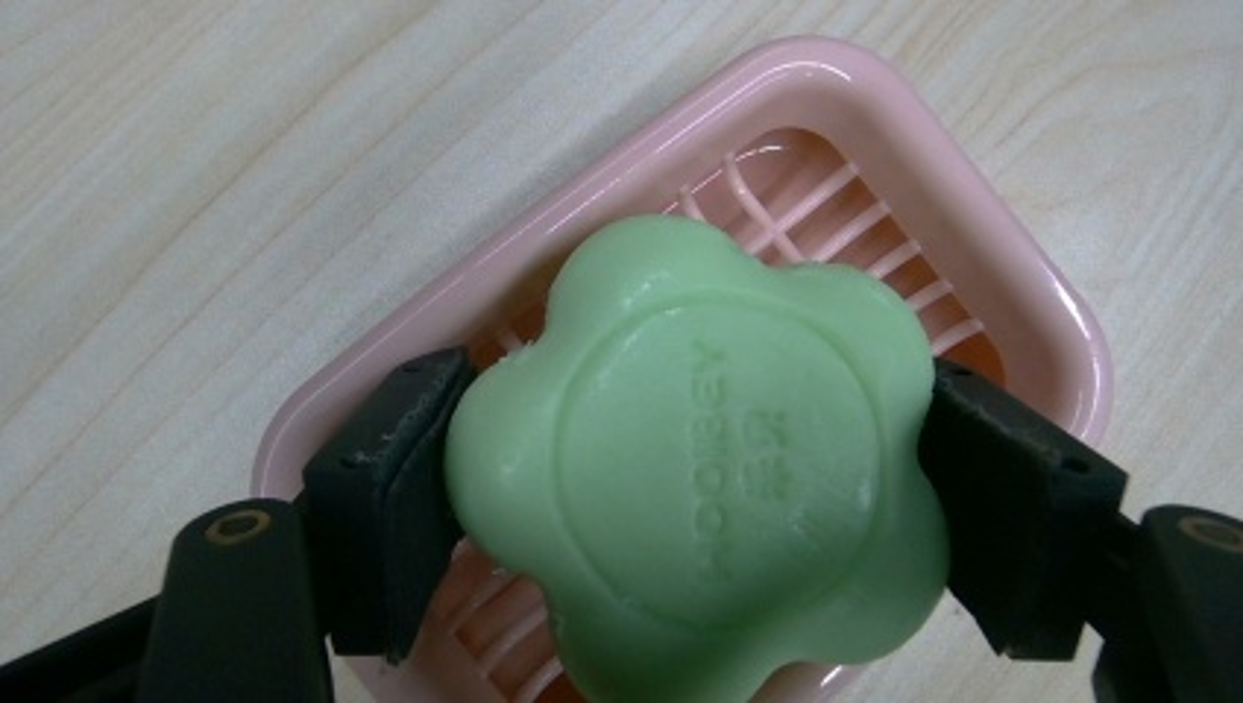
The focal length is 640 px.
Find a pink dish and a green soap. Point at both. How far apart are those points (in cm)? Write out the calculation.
Pink dish: at (804, 153), depth: about 11.9 cm
Green soap: at (687, 478), depth: about 7.3 cm
Offset across the image: about 5.8 cm
Depth offset = 11.9 - 7.3 = 4.6 cm
Straight-line distance = sqrt(offset across the image^2 + depth offset^2) = sqrt(5.8^2 + 4.6^2) = 7.4 cm
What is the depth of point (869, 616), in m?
0.076
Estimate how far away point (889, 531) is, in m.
0.076
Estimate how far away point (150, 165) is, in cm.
12.5
